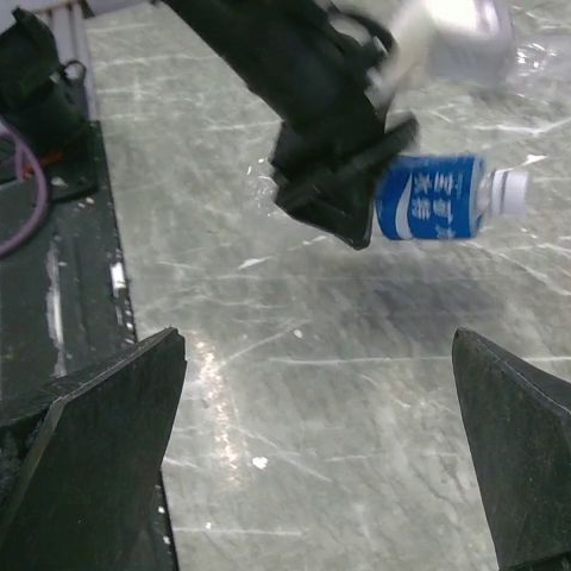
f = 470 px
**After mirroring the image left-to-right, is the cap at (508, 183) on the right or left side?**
left

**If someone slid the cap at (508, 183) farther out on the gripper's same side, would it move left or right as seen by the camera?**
right

